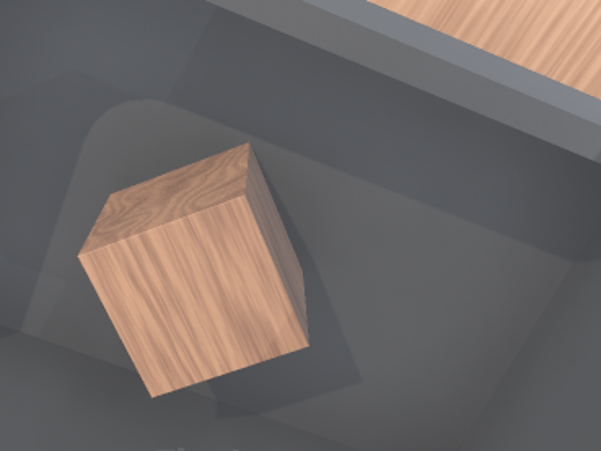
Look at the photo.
what depth is the cube @ x=197, y=272 at 0.218 metres
What's the camera's distance to the bin @ x=388, y=196? 0.264 metres
The surface at x=153, y=91 — depth? 0.248 metres
the camera and the surface at x=98, y=126 more than 0.2 metres apart? (yes/no) Yes
